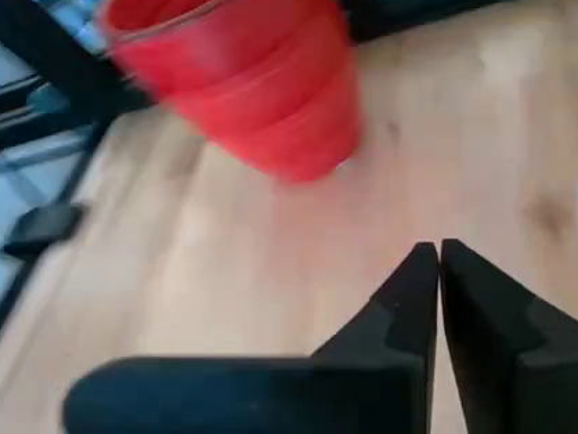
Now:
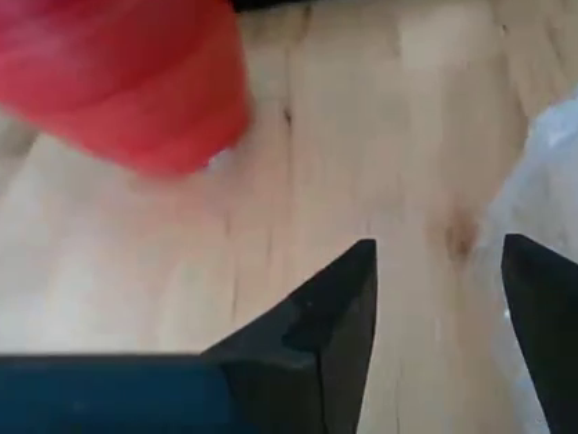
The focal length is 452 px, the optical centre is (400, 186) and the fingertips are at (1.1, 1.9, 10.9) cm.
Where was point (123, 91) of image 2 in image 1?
[281, 119]
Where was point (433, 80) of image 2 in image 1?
[514, 91]
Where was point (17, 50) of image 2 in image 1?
[222, 95]
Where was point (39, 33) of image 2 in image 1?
[238, 82]
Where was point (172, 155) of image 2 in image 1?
[309, 165]
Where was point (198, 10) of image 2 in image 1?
[332, 54]
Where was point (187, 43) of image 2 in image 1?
[326, 78]
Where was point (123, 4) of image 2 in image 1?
[290, 56]
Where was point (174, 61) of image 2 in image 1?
[317, 92]
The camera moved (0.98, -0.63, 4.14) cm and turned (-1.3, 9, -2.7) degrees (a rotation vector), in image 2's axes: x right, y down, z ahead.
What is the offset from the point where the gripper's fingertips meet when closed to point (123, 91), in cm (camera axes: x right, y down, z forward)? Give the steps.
Match in image 1: (281, 119)
Lens distortion: small
Corrected for the turn = (281, 119) rotated by (1.3, -9, 2.7) degrees = (204, 97)
Disparity in x = 204 − 123 = 81 px
Pixels from centre = 204 − 400 = -196 px
Depth = (focal length × move right − pixels from centre × move ahead) / disparity = (452 × 0.98 − (-196) × 4.14) / 81 = (442.96 − (-811.44)) / 81 = 1254.4 / 81 = 15.5 cm
Right of the camera = (x − centre x) × depth / focal length = (123 − 400) × 15.5 / 452 = -9.5 cm
Down from the camera = (y − centre y) × depth / focal length = (91 − 186) × 15.5 / 452 = -3.3 cm
From the fingertips = (right, down, depth) − fingertips = (-9.5, -3.3, 15.5) − (1.1, 1.9, 10.9) = (-10.6, -5.2, 4.6) cm
Between the fingers? no
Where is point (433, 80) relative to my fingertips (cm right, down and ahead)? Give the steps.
Match in image 1: (514, 91)
Lens distortion: small
Corrected for the turn = (514, 91) rotated by (1.3, -9, 2.7) degrees = (446, 87)
Disparity in x = 446 − 433 = 13 px
Pixels from centre = 446 − 400 = 46 px
Depth = (focal length × move right − pixels from centre × move ahead) / disparity = (452 × 0.98 − 46 × 4.14) / 13 = (442.96 − 190.44) / 13 = 252.52 / 13 = 19.4 cm
Right of the camera = (x − centre x) × depth / focal length = (433 − 400) × 19.4 / 452 = 1.4 cm
Down from the camera = (y − centre y) × depth / focal length = (80 − 186) × 19.4 / 452 = -4.5 cm
From the fingertips = (right, down, depth) − fingertips = (1.4, -4.5, 19.4) − (1.1, 1.9, 10.9) = (0.3, -6.4, 8.5) cm
Between the fingers? no
